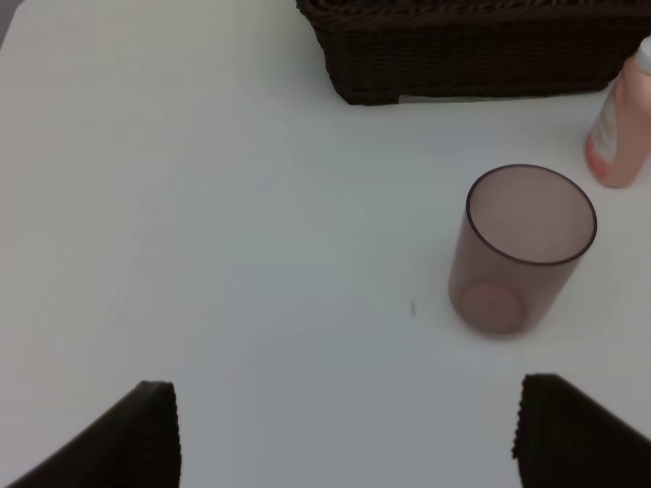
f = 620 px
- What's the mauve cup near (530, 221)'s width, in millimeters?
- 63 millimeters, roughly.
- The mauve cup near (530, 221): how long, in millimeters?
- I make the mauve cup near (530, 221) about 104 millimeters.
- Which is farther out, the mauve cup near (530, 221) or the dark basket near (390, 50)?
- The dark basket, I'd say.
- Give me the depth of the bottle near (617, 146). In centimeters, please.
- Approximately 44.1 centimeters.
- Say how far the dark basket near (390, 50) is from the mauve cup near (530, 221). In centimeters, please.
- Straight line: 18.1 centimeters.
